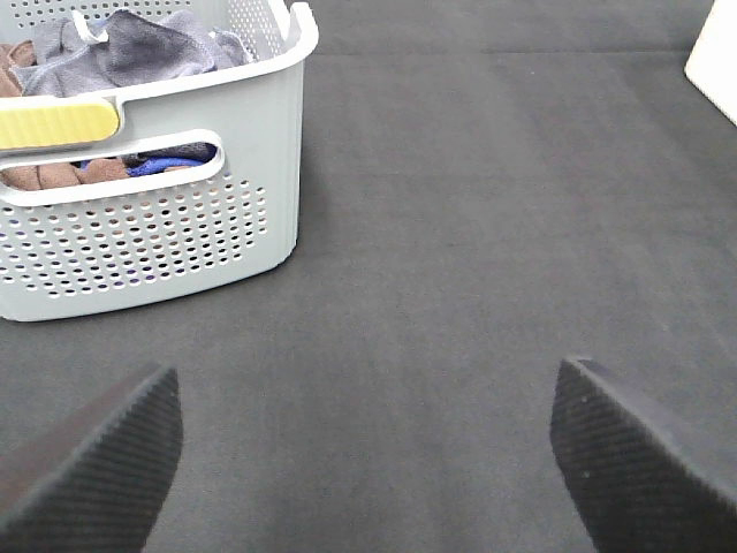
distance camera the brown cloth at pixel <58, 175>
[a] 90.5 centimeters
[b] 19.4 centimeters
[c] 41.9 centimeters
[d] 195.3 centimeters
c
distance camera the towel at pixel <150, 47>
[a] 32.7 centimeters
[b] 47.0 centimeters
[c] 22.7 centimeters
b
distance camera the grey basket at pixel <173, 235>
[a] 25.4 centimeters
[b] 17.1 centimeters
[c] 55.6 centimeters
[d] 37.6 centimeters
d
